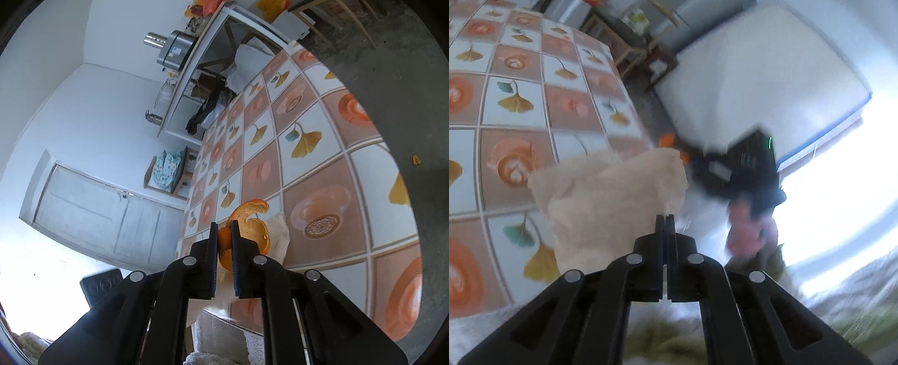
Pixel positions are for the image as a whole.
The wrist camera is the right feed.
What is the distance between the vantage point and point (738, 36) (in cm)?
146.6

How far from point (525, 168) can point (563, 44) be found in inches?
13.45

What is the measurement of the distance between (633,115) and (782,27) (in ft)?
6.311

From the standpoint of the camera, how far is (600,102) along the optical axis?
323 mm

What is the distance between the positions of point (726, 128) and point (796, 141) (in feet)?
2.010

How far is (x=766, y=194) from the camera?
0.241 m

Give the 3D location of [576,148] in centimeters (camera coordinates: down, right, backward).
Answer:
(-4.4, -12.7, -23.3)

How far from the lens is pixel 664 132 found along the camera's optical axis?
1625 millimetres

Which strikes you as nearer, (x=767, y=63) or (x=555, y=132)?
(x=555, y=132)

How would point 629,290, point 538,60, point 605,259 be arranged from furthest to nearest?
1. point 538,60
2. point 605,259
3. point 629,290

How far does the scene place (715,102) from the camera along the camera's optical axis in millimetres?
1613

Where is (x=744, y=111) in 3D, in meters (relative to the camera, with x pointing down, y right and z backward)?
(-0.586, 0.597, -1.500)

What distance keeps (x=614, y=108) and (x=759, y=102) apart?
146.6 centimetres

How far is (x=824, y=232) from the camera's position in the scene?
1834 millimetres

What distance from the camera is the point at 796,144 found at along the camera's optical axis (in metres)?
1.322

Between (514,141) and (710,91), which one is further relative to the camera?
(710,91)

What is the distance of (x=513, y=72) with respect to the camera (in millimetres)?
183

